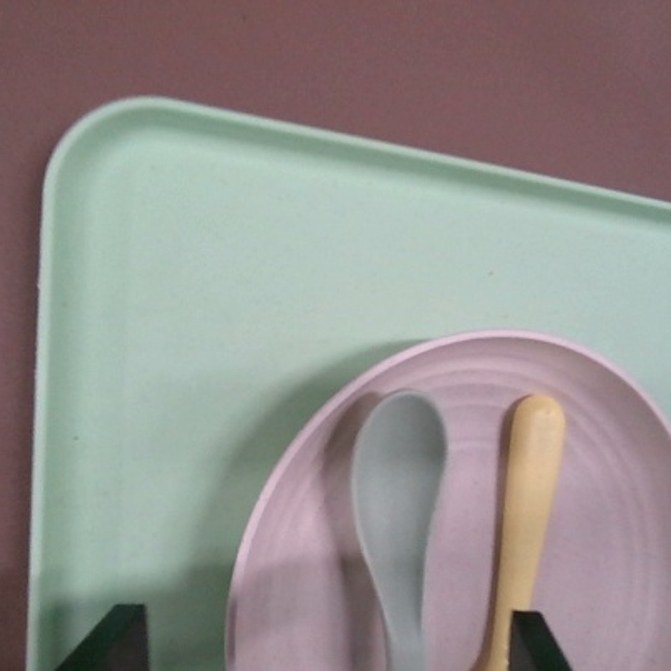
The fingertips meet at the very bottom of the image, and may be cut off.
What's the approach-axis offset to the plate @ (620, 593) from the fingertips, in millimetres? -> 95 mm
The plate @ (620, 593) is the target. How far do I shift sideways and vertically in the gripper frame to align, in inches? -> 4.4 in to the right; 0.9 in down
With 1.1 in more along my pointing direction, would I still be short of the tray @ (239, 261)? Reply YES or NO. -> YES
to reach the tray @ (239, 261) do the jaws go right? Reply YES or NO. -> NO
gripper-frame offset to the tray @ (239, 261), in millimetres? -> 32 mm to the left; 105 mm up; 57 mm forward
